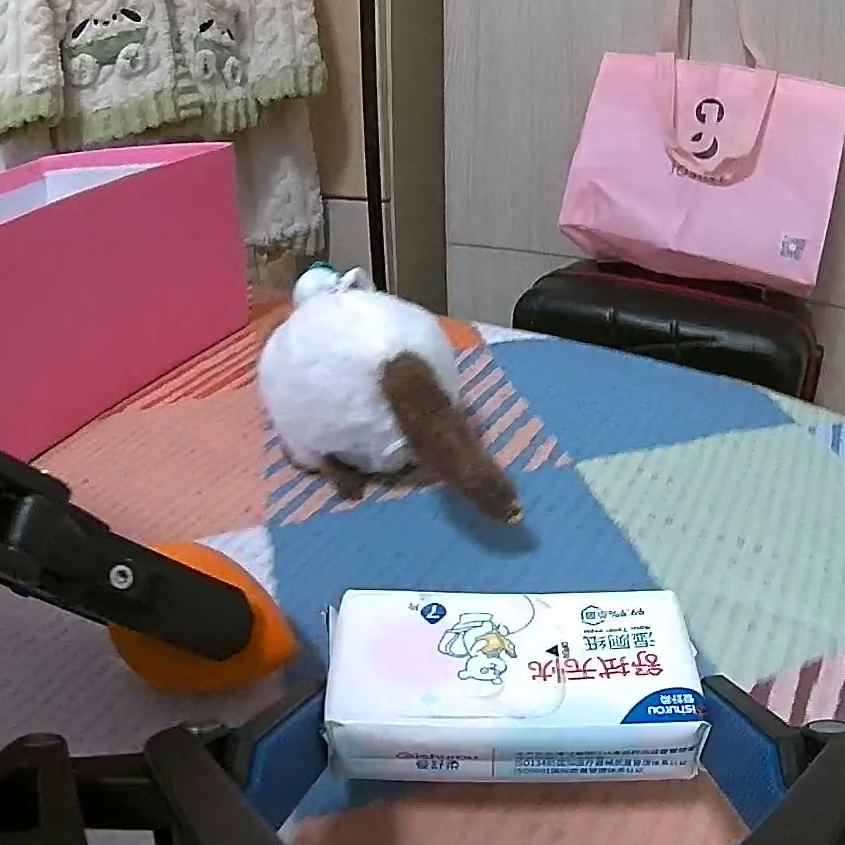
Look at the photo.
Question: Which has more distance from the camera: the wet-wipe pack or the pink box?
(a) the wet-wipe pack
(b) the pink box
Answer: (b) the pink box

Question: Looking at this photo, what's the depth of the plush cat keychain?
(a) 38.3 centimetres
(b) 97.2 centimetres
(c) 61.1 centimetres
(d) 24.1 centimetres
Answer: (d) 24.1 centimetres

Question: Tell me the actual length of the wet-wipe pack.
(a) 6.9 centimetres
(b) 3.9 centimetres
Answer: (a) 6.9 centimetres

